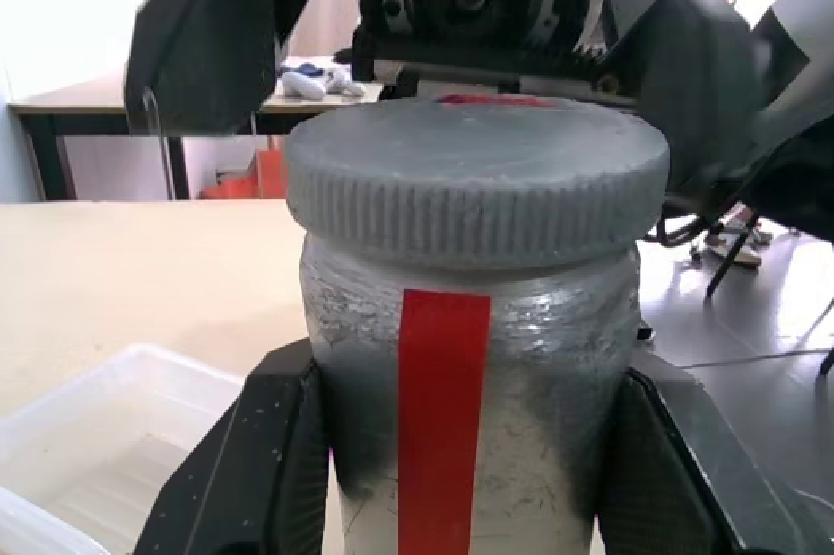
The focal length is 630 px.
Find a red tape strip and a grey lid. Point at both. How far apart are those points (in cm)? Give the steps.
Red tape strip: pixel (446, 326), depth: about 6.8 cm
Grey lid: pixel (551, 180), depth: about 6.3 cm
Offset across the image: about 1.8 cm
Depth offset = 6.8 - 6.3 = 0.5 cm
Straight-line distance = sqrt(offset across the image^2 + depth offset^2) = sqrt(1.8^2 + 0.5^2) = 1.9 cm
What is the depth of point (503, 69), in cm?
14.7
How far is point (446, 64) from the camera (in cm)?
14.9
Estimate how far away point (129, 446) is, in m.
0.31
